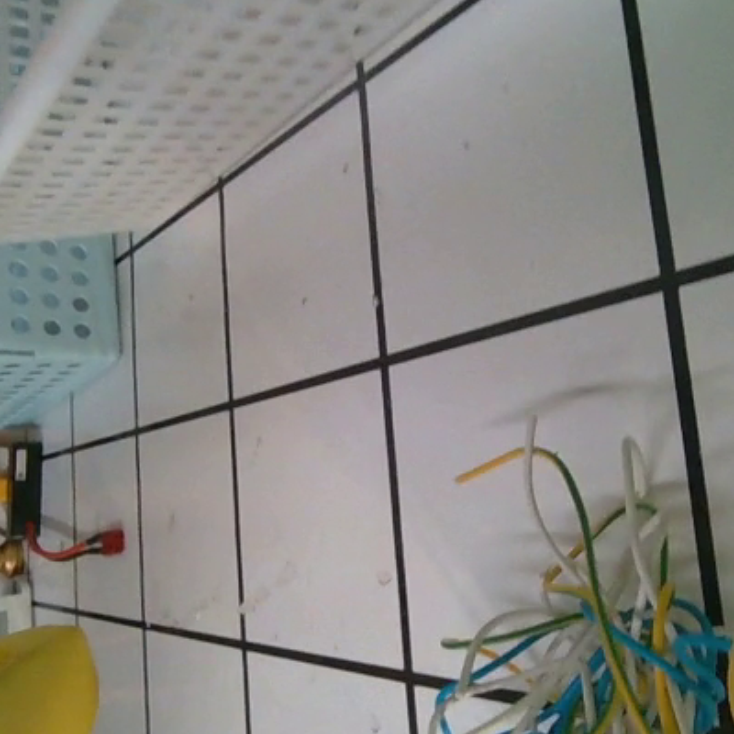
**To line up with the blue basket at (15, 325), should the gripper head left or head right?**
left

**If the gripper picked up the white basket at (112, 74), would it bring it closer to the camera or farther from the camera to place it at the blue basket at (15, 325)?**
farther

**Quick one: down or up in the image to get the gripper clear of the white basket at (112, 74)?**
down

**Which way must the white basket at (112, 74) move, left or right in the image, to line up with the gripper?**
right

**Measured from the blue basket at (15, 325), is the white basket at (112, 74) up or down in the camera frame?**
up

